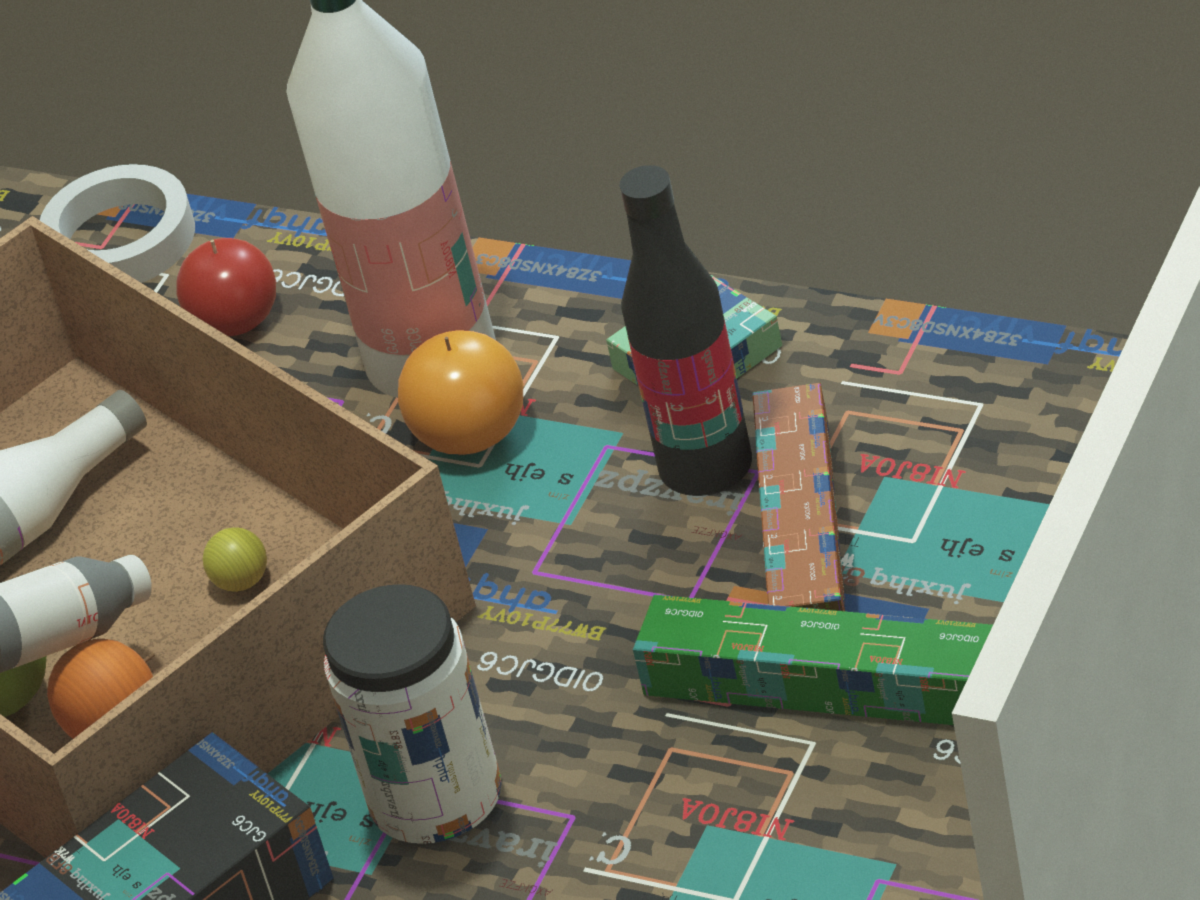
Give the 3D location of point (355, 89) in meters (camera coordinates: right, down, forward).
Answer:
(-0.149, -0.220, 2.595)

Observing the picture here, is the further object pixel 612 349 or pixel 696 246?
pixel 696 246

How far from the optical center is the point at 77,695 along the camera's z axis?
99.51 inches

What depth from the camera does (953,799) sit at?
7.966 ft

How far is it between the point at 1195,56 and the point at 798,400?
69.29 inches

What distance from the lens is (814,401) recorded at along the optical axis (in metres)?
2.638

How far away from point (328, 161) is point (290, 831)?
1.469 feet

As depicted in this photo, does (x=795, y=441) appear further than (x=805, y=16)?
No

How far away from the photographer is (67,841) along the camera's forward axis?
246.6cm

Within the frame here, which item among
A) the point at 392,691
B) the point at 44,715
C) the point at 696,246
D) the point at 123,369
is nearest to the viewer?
the point at 392,691

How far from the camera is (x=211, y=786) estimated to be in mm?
2446

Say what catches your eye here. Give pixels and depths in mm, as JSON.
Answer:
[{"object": "ball", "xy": [234, 559], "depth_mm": 2624}]

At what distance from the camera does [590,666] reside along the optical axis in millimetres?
2555

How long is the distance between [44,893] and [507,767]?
0.285m

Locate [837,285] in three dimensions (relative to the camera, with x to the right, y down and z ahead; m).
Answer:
(0.231, -0.160, 4.135)

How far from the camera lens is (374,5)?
4599mm

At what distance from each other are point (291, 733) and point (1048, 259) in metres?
1.725

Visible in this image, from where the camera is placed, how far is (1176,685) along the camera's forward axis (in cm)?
206.7
